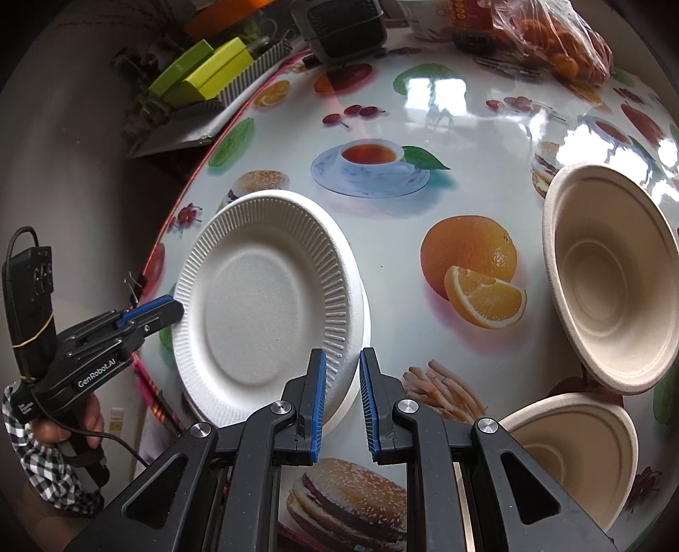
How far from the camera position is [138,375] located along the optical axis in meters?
0.255

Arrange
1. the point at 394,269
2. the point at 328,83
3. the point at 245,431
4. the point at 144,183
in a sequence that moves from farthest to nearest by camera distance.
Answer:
1. the point at 144,183
2. the point at 328,83
3. the point at 394,269
4. the point at 245,431

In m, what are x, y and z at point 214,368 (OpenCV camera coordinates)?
(-0.090, 0.058, 0.167)

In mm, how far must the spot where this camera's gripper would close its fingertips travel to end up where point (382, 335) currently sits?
42

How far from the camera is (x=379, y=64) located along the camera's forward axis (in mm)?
252

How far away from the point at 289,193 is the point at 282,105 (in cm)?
24.2

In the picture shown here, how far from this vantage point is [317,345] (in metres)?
0.138

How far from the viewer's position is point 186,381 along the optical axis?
16.2cm

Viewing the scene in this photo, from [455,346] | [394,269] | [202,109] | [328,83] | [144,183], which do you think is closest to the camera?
[455,346]

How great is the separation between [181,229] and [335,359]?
0.926 ft

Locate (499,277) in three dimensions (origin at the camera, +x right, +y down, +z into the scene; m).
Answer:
(0.101, -0.007, 0.142)

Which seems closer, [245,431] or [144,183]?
[245,431]

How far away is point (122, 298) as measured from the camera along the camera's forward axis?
2.773 ft

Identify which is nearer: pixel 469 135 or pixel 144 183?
pixel 469 135

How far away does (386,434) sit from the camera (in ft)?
0.226

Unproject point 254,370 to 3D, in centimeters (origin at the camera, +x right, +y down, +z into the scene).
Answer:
(-5.4, 5.3, 15.7)

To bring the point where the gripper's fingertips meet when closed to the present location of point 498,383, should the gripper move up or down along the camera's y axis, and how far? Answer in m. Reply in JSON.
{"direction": "down", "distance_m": 0.019}

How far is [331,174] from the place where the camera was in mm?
215

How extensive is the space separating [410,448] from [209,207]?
30.9 cm

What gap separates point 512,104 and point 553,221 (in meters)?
0.183

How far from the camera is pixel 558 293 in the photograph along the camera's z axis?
0.274 ft

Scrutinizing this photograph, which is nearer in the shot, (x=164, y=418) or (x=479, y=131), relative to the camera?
(x=479, y=131)

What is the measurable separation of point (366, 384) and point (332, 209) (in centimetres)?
14.9

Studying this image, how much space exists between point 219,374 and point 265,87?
0.442 metres

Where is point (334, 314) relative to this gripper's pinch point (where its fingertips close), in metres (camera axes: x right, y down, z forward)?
(-0.003, -0.023, 0.003)

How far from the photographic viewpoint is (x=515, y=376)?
0.401 ft

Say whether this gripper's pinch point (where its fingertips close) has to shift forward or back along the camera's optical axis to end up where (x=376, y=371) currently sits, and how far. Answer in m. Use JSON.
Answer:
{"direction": "back", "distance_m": 0.031}
